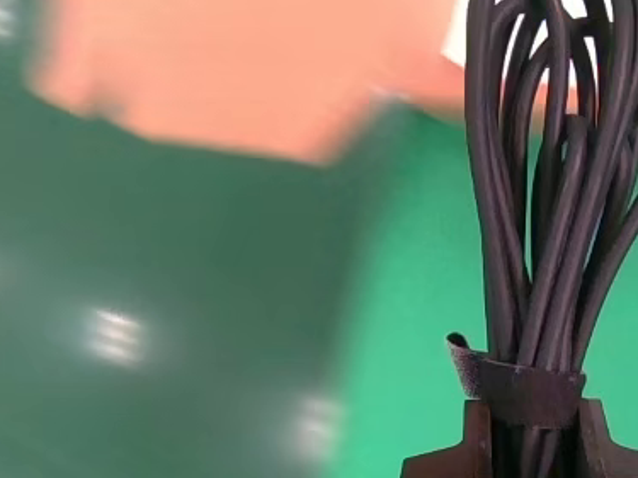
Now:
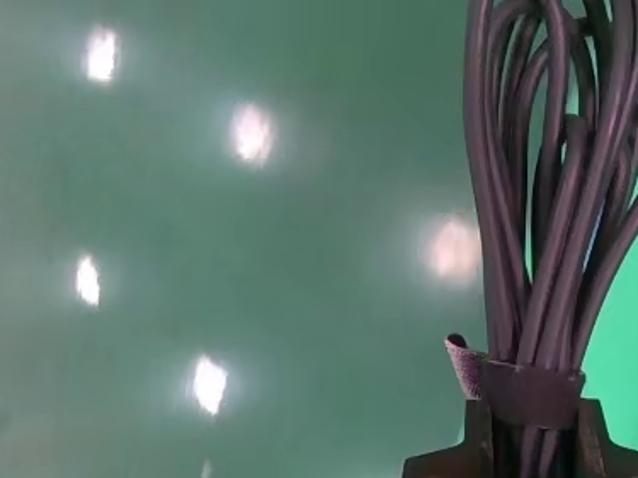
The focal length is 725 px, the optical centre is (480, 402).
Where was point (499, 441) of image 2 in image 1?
on the gripper
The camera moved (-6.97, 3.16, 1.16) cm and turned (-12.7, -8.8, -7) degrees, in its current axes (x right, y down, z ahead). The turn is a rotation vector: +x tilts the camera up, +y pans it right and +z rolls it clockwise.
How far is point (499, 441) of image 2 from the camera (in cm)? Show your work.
In image 1: it moves with the camera, so can't triangulate
Estimated depth ≈ 15.2 cm
